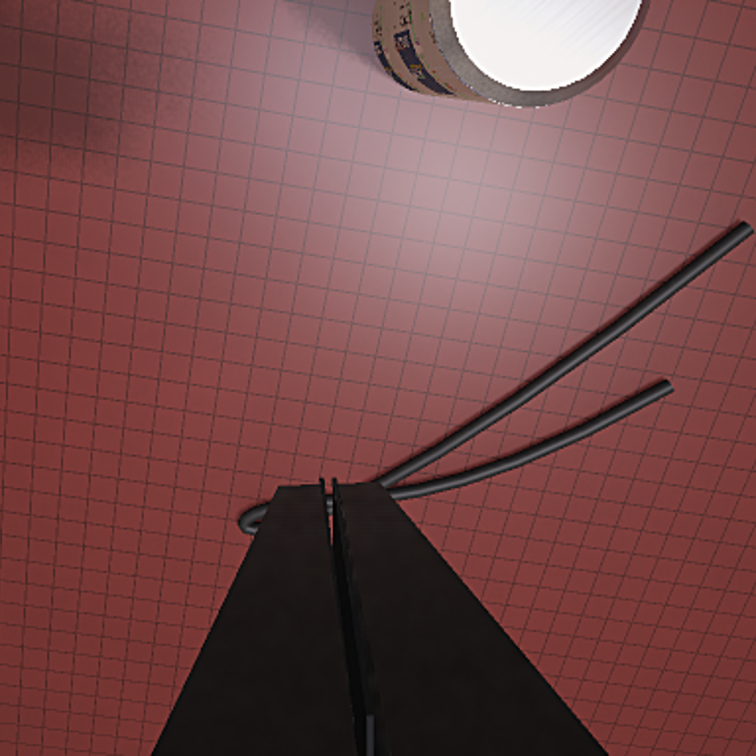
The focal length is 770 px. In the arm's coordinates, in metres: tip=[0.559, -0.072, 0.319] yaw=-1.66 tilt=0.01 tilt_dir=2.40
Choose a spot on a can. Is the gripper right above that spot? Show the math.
Can: pixel (504, 46)
Going straight down, the gripper lands at: (296, 219)
Error right in the image ~ 0.049 m
Error up in the image ~ 0.063 m
Image right, in the arm's axes = (cos(yaw), sin(yaw)) = (cos(-1.66), sin(-1.66)) = (-0.089, -0.996)
Image up, in the arm's axes = (-sin(yaw), cos(yaw)) = (0.996, -0.089)
Move = error right * image right + error up * image up = 0.049 * (-0.089, -0.996) + 0.063 * (0.996, -0.089) = (0.058, -0.054) m
Target = tip + move = (0.559, -0.072) + (0.058, -0.054) = (0.617, -0.126) m
Length of the move = sqrt(0.058**2 + (-0.054)**2) = 0.079 m
Lined up (within 0.02 m)? 0.079 >= 0.02, so no
